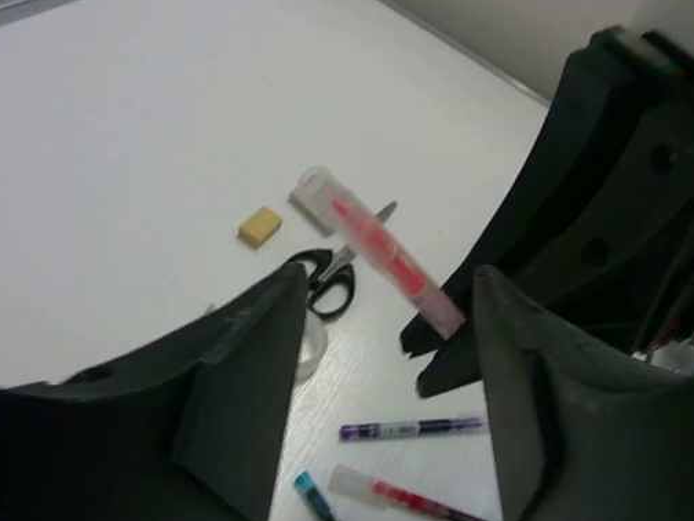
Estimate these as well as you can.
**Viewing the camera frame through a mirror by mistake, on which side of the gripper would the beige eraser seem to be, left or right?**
Right

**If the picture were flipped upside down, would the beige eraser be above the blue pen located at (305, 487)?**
No

